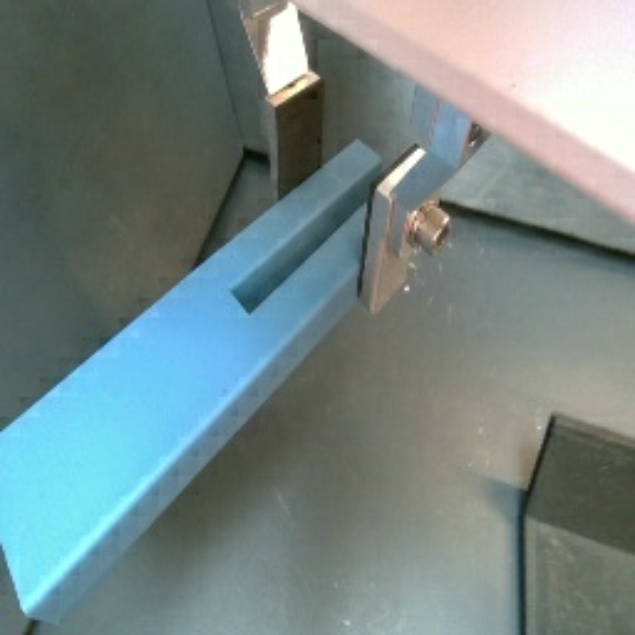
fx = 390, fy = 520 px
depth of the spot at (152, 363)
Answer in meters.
Approximately 0.122 m.
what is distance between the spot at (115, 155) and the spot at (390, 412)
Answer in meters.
Approximately 0.188 m.
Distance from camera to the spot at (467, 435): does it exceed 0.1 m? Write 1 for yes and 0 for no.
1
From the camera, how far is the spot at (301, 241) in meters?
Approximately 0.153 m.
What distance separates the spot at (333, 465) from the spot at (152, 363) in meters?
Approximately 0.112 m.
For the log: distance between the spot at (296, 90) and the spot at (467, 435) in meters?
Approximately 0.158 m.
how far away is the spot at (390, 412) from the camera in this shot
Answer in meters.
Approximately 0.215 m.
